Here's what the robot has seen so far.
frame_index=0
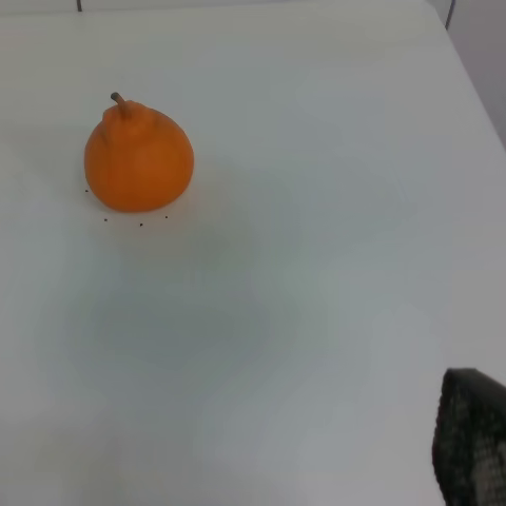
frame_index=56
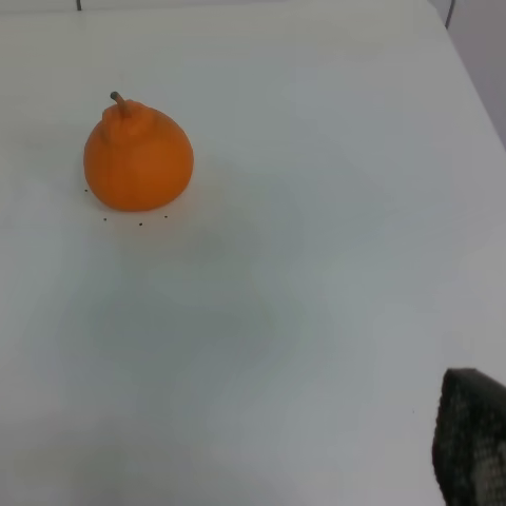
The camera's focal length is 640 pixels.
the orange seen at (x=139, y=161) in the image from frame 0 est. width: 83mm
